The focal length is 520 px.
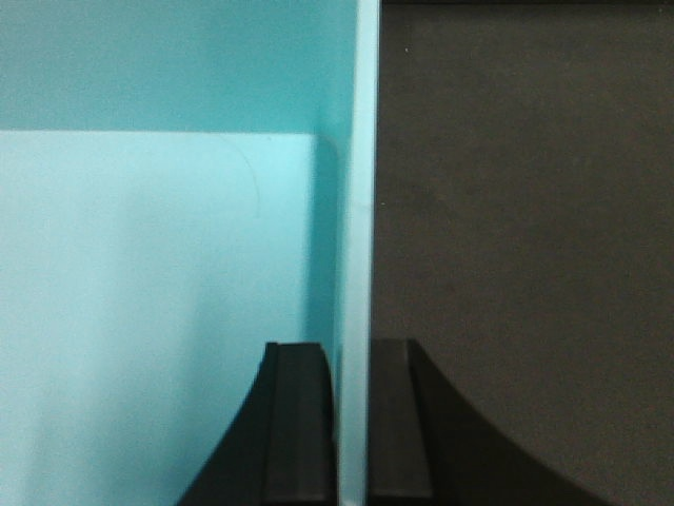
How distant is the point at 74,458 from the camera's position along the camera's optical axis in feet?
0.661

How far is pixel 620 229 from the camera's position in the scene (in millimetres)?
571

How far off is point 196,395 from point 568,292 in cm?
42.9

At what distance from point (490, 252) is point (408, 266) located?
90mm

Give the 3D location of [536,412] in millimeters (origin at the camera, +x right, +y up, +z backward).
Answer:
(175, -153, -456)

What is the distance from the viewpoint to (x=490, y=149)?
0.644m

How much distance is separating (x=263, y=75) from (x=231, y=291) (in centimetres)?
9.0

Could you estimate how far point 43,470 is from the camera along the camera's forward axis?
0.199 metres

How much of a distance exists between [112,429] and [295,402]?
0.468 ft

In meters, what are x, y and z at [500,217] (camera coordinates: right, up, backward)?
(0.184, 0.021, -0.582)

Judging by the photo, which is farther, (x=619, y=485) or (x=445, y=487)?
(x=619, y=485)

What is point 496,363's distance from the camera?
0.484 m

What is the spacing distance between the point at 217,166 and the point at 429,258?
0.366 metres

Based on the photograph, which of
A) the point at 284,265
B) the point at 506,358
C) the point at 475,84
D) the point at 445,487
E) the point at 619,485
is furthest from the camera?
the point at 475,84

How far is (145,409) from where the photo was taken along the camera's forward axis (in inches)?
8.10

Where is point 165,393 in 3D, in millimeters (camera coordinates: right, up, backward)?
(-67, -62, -207)

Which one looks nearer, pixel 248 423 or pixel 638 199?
pixel 248 423

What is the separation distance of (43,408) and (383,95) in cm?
59.4

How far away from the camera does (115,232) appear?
20.7 centimetres

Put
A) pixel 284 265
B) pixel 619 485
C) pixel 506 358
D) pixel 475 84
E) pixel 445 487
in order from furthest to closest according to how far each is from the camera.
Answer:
pixel 475 84 → pixel 506 358 → pixel 619 485 → pixel 284 265 → pixel 445 487

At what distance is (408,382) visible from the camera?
3.93 inches

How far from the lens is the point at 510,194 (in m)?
0.602

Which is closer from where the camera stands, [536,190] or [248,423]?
[248,423]
